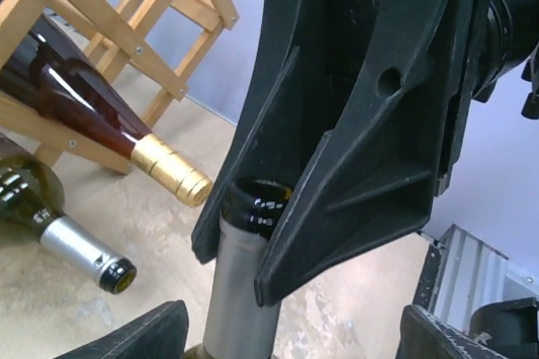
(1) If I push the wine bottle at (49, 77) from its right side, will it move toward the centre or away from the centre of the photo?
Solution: away from the centre
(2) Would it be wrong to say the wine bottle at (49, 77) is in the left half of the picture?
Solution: no
